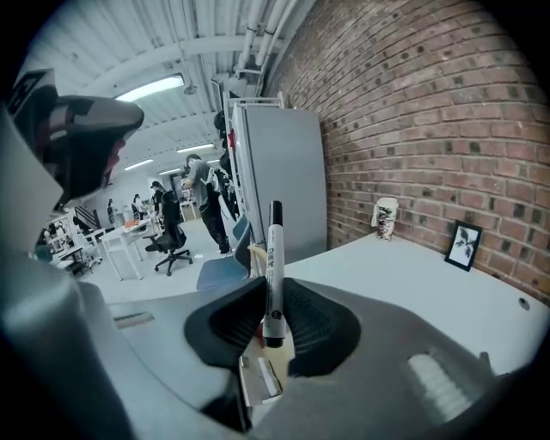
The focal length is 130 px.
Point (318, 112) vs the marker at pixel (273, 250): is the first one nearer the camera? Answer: No
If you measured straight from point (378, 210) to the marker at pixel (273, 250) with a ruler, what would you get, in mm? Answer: Approx. 558mm
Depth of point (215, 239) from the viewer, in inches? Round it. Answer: Approx. 67in
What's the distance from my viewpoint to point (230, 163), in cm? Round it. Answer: Approx. 107cm
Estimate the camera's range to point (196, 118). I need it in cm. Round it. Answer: Approx. 219cm
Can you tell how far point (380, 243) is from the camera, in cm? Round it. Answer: Approx. 45cm
